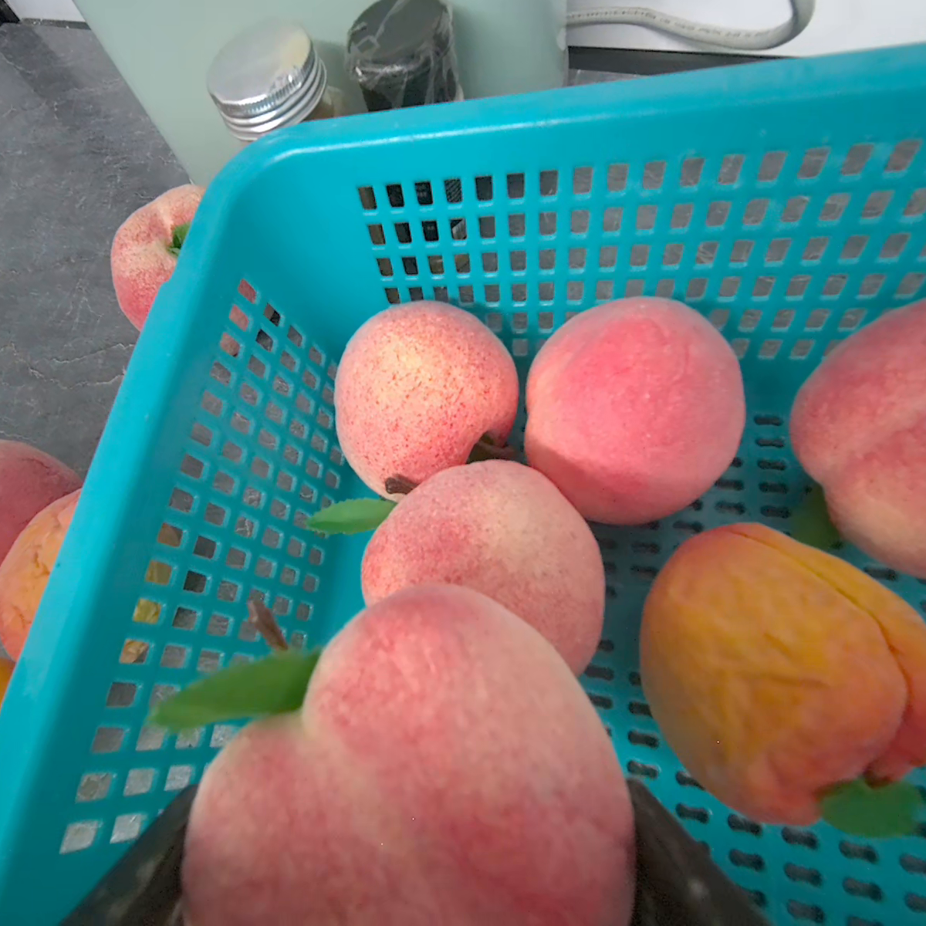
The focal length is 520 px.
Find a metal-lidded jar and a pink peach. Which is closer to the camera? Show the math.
Metal-lidded jar: at (265, 79), depth: about 18.3 cm
Pink peach: at (485, 528), depth: about 14.6 cm
Depths: 14.6 < 18.3
Answer: pink peach
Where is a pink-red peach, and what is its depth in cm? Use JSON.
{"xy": [635, 400], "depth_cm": 15.4}
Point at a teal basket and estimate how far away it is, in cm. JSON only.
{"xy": [794, 194], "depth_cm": 15.3}
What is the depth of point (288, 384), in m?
0.204
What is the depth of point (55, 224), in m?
0.381
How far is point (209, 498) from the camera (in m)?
0.169
